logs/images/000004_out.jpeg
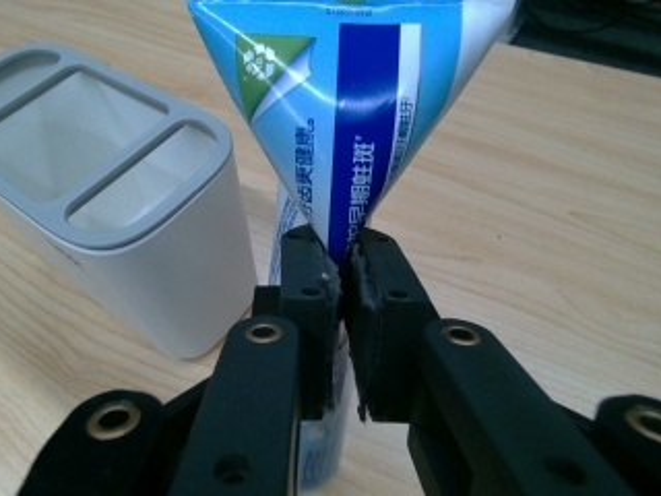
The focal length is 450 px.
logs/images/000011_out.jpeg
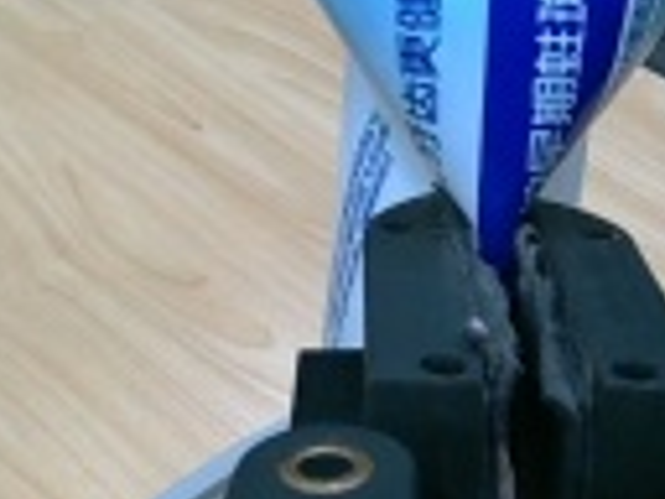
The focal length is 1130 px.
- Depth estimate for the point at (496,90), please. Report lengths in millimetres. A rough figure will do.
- 89 mm
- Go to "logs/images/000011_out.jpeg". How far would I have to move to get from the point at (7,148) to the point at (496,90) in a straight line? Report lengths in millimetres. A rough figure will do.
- 443 mm
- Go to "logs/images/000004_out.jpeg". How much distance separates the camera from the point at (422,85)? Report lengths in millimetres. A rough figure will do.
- 84 mm
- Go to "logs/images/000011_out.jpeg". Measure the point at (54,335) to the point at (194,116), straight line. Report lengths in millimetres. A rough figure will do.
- 129 mm
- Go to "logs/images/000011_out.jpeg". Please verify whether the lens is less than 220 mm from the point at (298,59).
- No
